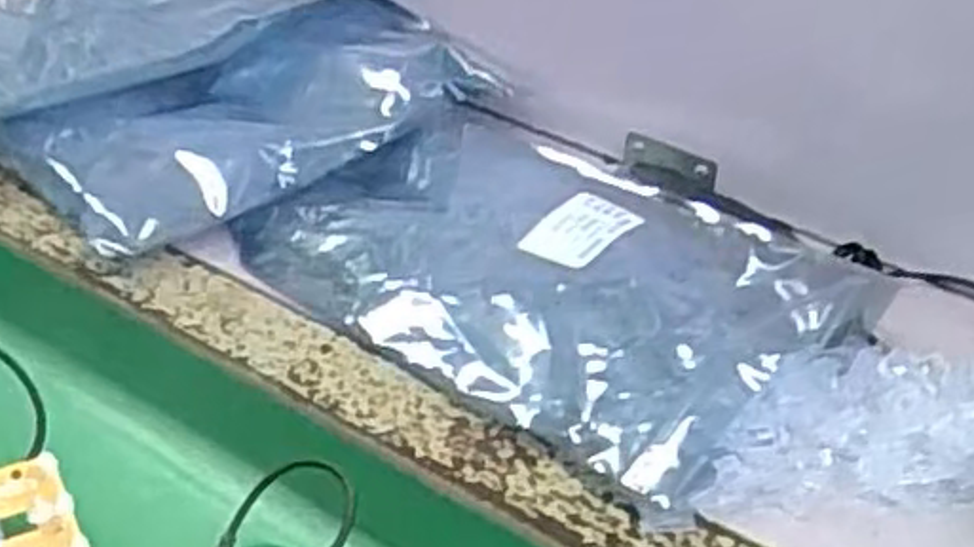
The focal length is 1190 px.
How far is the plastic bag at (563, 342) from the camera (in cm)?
57.4
